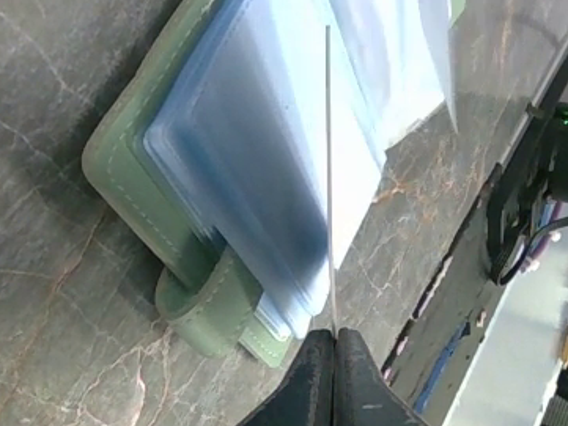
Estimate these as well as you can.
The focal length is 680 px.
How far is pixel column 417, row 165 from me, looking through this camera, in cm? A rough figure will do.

28 cm

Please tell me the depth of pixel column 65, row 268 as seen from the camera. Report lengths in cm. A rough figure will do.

13 cm

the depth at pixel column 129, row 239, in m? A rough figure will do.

0.15 m

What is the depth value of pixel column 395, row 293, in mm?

291 mm

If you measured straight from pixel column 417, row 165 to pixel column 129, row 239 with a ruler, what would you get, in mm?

160 mm

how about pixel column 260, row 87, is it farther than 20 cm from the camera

no

